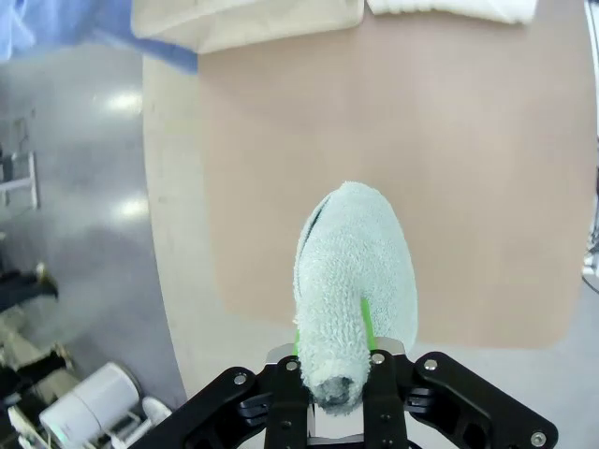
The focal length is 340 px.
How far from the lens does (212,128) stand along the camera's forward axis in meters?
0.508

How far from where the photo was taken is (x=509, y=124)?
356 millimetres

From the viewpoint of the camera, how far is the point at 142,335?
6.992 ft

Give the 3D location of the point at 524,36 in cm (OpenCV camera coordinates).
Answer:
(28.9, -24.7, 31.3)

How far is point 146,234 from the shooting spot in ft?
6.036

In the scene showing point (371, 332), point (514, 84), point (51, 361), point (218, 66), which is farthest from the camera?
point (51, 361)

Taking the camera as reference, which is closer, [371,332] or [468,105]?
[371,332]

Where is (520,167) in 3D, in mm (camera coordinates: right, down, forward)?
(284, -78, 364)

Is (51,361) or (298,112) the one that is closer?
(298,112)

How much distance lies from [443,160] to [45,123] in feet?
9.348

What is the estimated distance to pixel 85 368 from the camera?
2682 mm

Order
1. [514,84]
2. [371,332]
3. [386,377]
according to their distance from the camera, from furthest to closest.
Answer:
[514,84]
[371,332]
[386,377]

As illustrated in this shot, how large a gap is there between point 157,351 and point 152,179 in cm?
120.5

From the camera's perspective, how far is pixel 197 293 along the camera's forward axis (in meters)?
1.779

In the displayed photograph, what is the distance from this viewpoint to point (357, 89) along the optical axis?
0.416 metres

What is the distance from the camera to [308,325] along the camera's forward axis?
116mm

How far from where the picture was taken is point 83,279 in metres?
2.263

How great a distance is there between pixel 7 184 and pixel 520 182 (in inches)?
124.06

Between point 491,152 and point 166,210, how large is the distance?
163.9 cm

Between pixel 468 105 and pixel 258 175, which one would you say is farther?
pixel 258 175

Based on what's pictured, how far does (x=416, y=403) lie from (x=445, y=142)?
37.1 centimetres

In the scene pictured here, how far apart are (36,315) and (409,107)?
161.52 inches

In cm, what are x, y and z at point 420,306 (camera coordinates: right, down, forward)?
(17.7, 11.2, 46.1)
